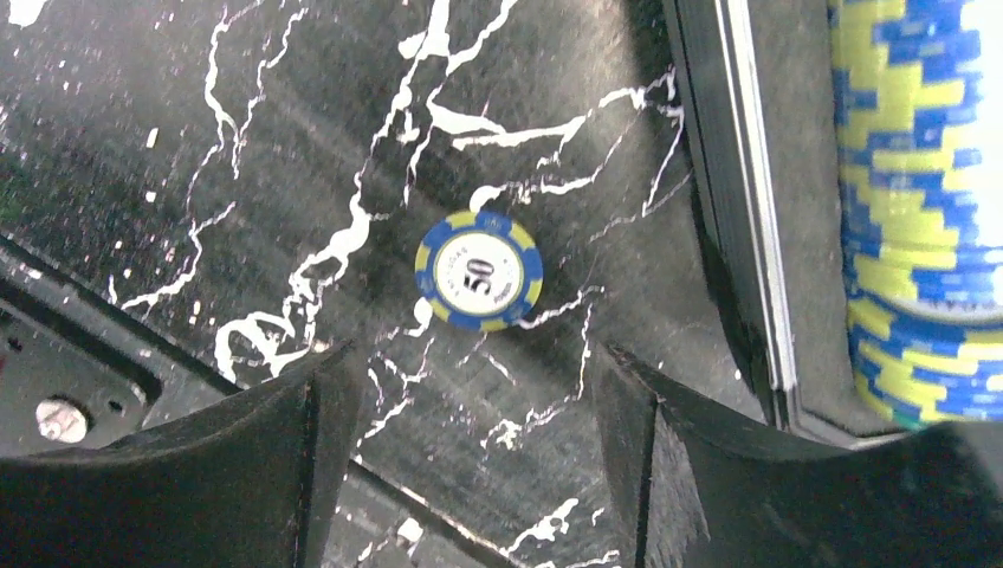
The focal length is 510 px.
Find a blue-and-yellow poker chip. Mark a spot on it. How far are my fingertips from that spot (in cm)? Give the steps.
Where the fingertips would meet: at (475, 350), depth ~ 14.9 cm
Blue-and-yellow poker chip: at (478, 265), depth ~ 15.9 cm
Forward = object depth - fingertip depth = 15.9 - 14.9 = 1.0 cm
Right of the fingertips ~ 0.0 cm
Down from the fingertips ~ -2.5 cm
Straight-line distance = sqrt(forward**2 + right**2 + down**2) = sqrt(1.0**2 + 0.0**2 + (-2.5)**2) = 2.7 cm
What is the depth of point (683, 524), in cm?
7.8
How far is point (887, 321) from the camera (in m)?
0.096
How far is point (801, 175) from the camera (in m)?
0.092
